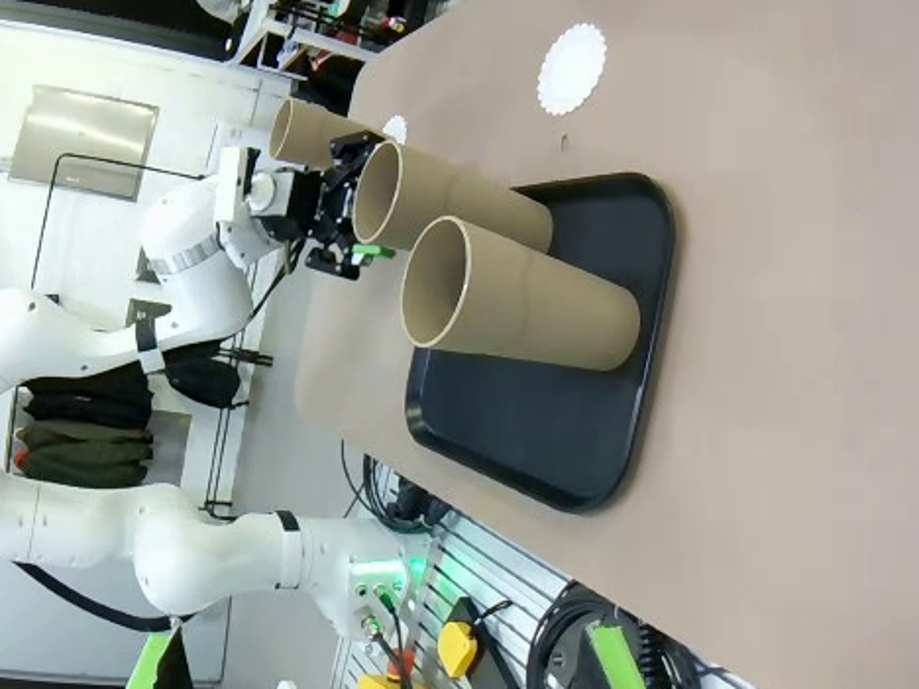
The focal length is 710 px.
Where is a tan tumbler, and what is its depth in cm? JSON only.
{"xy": [482, 293], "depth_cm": 41.4}
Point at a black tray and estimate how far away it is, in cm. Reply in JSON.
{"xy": [550, 430], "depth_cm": 57.0}
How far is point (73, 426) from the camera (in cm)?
378.3
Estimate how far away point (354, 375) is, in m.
0.95
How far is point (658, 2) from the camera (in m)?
0.47
